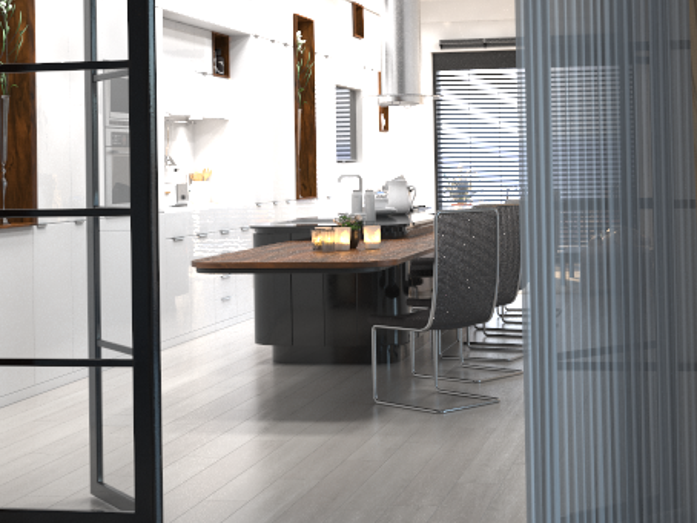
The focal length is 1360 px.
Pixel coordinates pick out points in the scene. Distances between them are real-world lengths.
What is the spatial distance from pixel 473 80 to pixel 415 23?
239 inches

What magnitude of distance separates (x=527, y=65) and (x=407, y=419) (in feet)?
9.65

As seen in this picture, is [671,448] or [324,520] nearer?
[671,448]

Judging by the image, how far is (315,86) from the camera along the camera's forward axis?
44.1ft

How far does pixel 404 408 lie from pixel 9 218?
9.08ft

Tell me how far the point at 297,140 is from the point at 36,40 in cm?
795

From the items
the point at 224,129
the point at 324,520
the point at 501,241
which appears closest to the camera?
the point at 324,520

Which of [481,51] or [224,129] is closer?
[224,129]

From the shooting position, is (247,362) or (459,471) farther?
(247,362)

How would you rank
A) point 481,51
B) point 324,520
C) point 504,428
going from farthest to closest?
point 481,51 > point 504,428 > point 324,520

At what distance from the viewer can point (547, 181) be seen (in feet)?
13.7

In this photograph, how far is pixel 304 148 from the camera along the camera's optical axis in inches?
526

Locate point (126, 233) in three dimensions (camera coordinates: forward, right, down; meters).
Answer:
(4.79, -0.77, -0.10)

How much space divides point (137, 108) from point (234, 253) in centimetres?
264

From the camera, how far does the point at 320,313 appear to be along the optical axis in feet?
28.1

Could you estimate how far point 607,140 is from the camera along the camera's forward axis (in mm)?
4093

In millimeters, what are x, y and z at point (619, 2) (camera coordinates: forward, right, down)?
(4080, 830, -793)

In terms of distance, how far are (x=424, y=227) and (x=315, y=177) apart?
4398 mm

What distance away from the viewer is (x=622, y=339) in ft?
13.6

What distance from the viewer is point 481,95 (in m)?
17.4

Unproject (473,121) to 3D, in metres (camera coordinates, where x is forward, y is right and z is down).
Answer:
(17.44, 1.62, -1.80)

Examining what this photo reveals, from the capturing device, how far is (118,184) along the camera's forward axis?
15.7 ft

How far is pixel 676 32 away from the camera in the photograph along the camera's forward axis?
403cm
